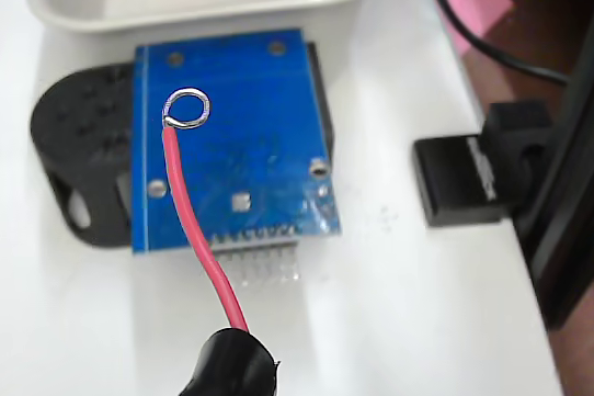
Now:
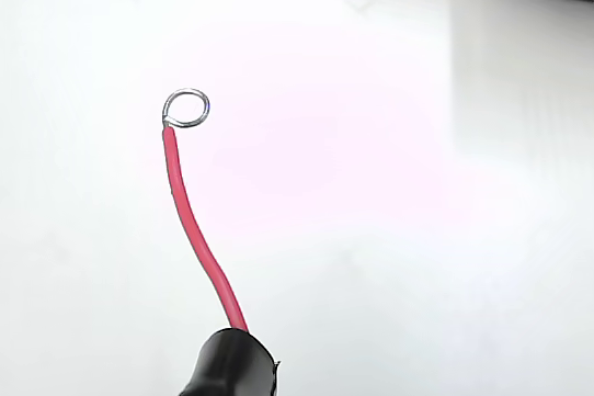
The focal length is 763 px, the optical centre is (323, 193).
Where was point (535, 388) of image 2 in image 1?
out of view
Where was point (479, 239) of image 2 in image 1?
out of view
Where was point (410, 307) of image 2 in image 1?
out of view
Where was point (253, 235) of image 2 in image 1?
out of view
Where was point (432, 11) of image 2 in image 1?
[114, 276]
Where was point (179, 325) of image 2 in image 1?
out of view
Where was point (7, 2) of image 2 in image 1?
out of view
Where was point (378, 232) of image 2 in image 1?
out of view
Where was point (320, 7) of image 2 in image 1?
[28, 292]
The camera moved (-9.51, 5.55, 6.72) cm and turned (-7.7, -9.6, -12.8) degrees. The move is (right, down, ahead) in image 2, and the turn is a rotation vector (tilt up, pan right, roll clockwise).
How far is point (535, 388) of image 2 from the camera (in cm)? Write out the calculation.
Same point in image 1: out of view, so can't triangulate
Depth ~ 25.2 cm
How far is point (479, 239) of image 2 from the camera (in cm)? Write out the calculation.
Same point in image 1: out of view, so can't triangulate
Depth ~ 27.9 cm
